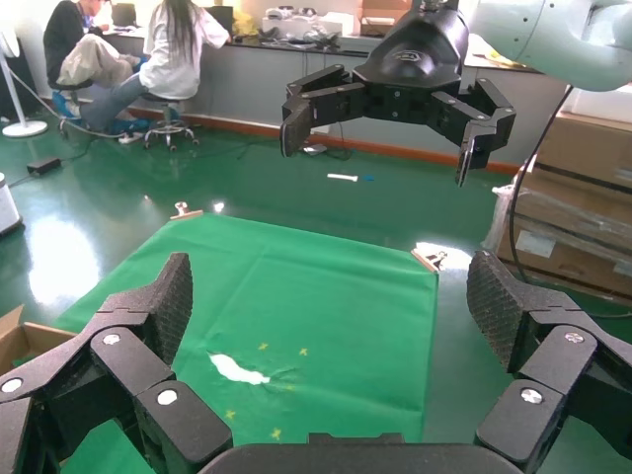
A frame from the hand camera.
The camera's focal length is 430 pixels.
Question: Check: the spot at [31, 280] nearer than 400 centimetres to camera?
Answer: yes

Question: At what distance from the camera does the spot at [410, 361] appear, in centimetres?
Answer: 65 centimetres

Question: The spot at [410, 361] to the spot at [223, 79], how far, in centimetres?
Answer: 314 centimetres

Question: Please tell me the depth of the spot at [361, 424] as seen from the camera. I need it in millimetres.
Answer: 558 millimetres

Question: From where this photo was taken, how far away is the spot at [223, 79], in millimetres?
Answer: 3325 millimetres

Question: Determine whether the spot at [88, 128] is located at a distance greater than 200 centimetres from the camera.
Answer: yes

